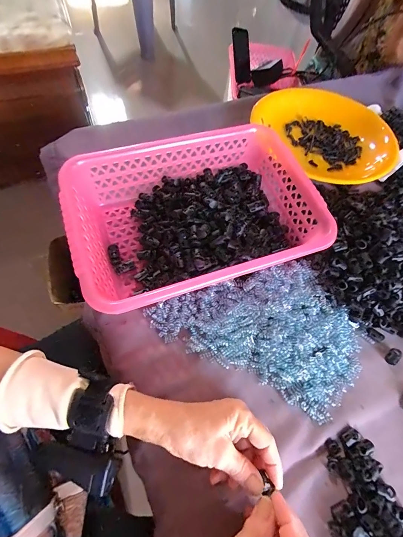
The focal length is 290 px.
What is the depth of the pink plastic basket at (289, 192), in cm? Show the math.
Edges: (70, 253), (314, 185)
Actual size ≈ 33.2 cm
Size in pixels = √((314 - 70)² + (253 - 185)²) = 253 px
Depth = focal length · actual size / size in pixels = 290 · 33.2 / 253 = 38.1 cm
